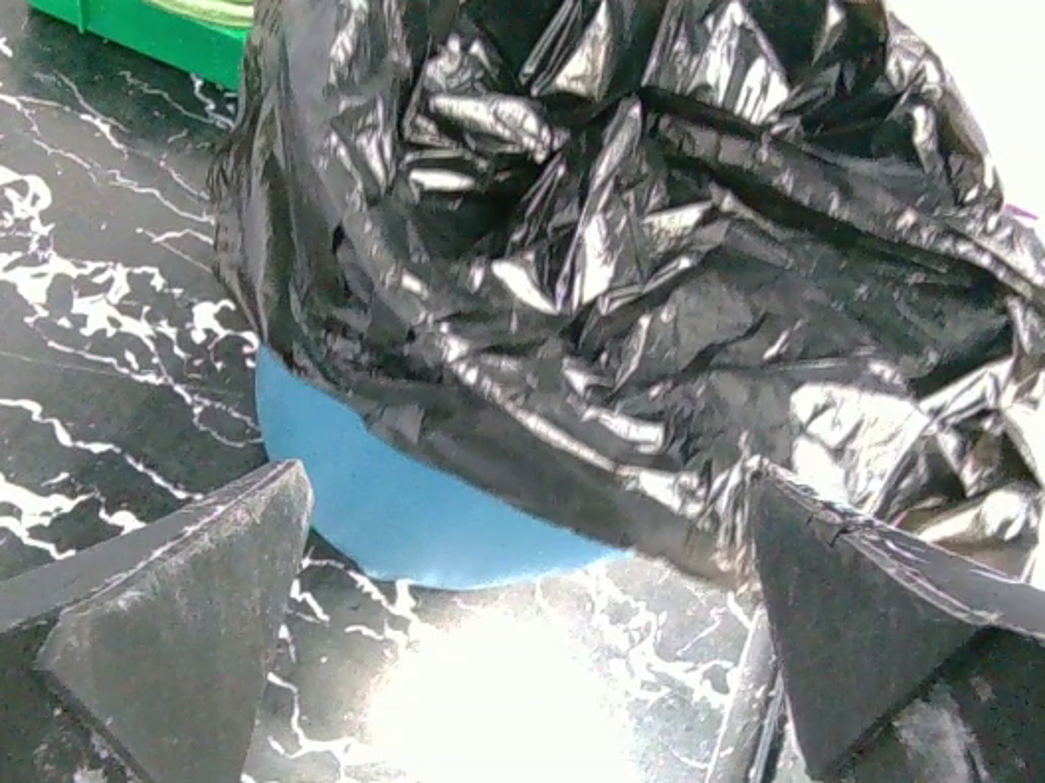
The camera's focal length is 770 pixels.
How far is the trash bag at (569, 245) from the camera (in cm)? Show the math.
Physical span ~ 27.1 cm
Opposite edges: (218, 245), (1040, 245)
Span in the image = 1040 - 218 = 822 px
Depth = focal length * physical span / span in the image = 770 * 27.1 / 822 = 25.4 cm
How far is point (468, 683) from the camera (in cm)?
41.3
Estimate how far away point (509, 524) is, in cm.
29.7
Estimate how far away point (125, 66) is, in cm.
46.0
